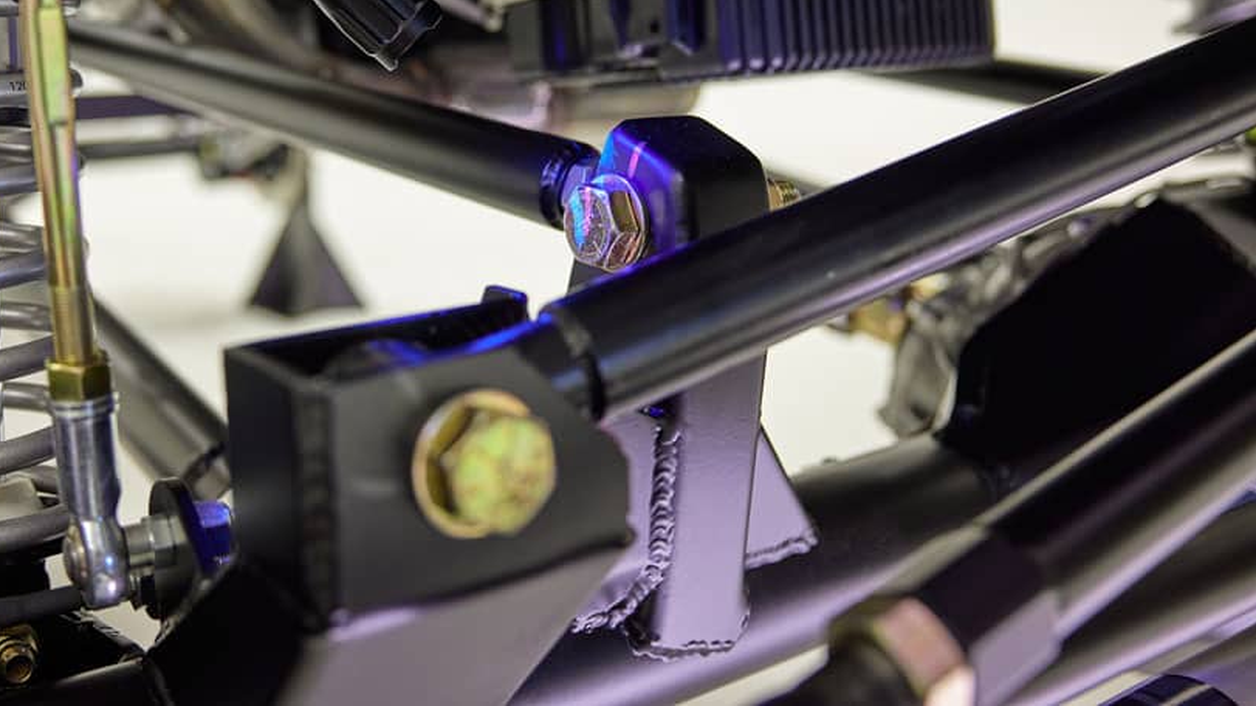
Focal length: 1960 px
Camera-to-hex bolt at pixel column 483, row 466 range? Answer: 17.4 in.
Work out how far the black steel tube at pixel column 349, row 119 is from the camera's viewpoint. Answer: 31.5 in.
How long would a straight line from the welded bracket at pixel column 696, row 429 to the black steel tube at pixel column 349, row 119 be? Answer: 11.2 in.
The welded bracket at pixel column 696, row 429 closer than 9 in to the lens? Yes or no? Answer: No.
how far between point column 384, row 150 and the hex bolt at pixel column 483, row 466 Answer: 13.5 in.
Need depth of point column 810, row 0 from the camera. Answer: 29.8 in.
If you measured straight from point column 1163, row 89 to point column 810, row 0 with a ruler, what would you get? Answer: 8.2 in.
